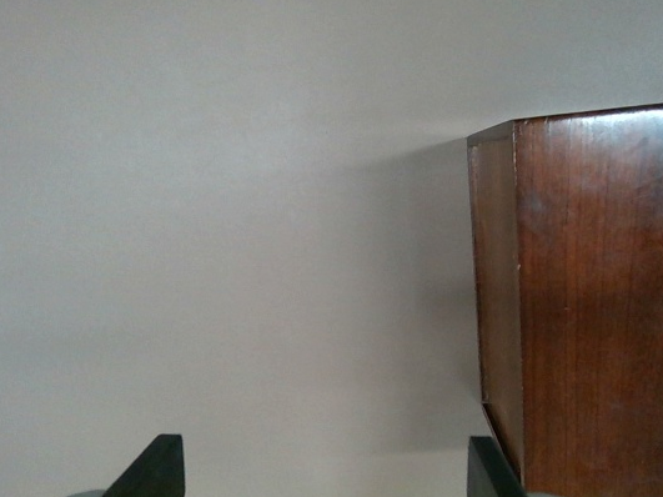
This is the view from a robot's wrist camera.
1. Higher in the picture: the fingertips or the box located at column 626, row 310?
The box located at column 626, row 310.
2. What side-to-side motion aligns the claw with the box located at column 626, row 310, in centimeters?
Right by 22.7 cm.
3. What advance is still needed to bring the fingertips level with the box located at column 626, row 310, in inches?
8.9 in.
